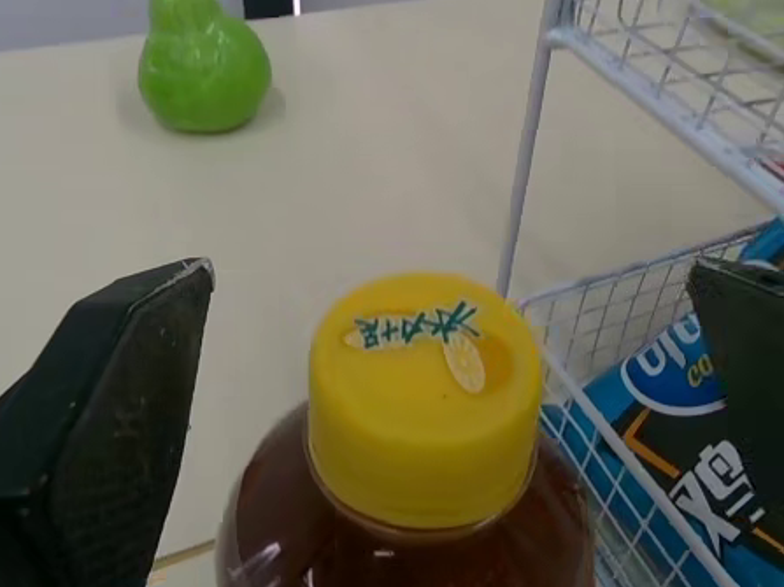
Query: Which is the smaller physical object here, the green pear-shaped toy or the yellow cap at x=423, y=361? Return JSON.
Result: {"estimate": "yellow cap"}
Query: On the screen, to get to the green pear-shaped toy, which vertical direction does the yellow cap at x=423, y=361 need to take? Return JSON.
Result: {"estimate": "up"}
Query: With the green pear-shaped toy as reference, answer right or left: where is the yellow cap at x=423, y=361 in the image? Return JSON.
Result: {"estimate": "right"}
Query: With respect to the yellow cap at x=423, y=361, where is the green pear-shaped toy in depth from the camera: closer or farther? Return JSON.
Result: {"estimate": "farther"}
